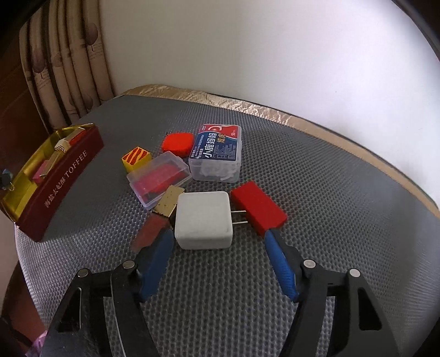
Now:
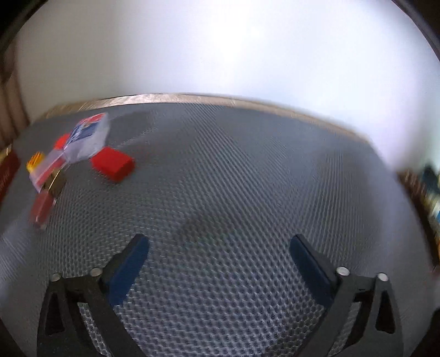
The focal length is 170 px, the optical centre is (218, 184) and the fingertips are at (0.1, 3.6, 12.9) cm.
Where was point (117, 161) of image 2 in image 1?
[267, 212]
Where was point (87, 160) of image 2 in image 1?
[217, 183]
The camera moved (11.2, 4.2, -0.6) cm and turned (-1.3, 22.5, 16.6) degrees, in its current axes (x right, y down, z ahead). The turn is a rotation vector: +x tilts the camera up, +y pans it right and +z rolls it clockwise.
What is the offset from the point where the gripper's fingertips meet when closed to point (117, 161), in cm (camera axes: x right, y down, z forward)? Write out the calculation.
In image 1: (267, 212)
Lens distortion: too large to triangulate
Depth by eye ≈ 18.0 cm
Right of the camera ≈ -12.5 cm
Down from the camera ≈ -2.9 cm
Offset = (right, down, depth) - fingertips = (-12.5, -2.9, 18.0) - (0.1, 3.6, 12.9) = (-12.6, -6.5, 5.1) cm
Is that point where the fingertips would close? no
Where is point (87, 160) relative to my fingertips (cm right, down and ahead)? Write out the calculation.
In image 1: (217, 183)
Lens distortion: too large to triangulate
Depth by eye ≈ 19.2 cm
Right of the camera ≈ -19.2 cm
Down from the camera ≈ -3.6 cm
Offset = (right, down, depth) - fingertips = (-19.2, -3.6, 19.2) - (0.1, 3.6, 12.9) = (-19.3, -7.2, 6.3) cm
Is that point where the fingertips would close? no
